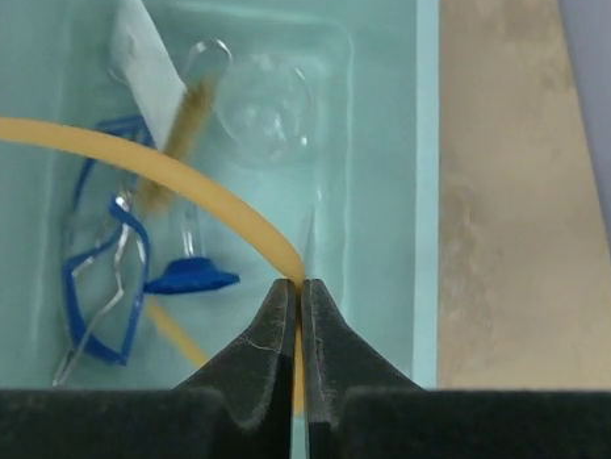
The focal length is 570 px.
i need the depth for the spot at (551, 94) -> About 44.6 centimetres.
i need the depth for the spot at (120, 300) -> About 36.2 centimetres.
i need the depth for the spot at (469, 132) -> About 42.9 centimetres.
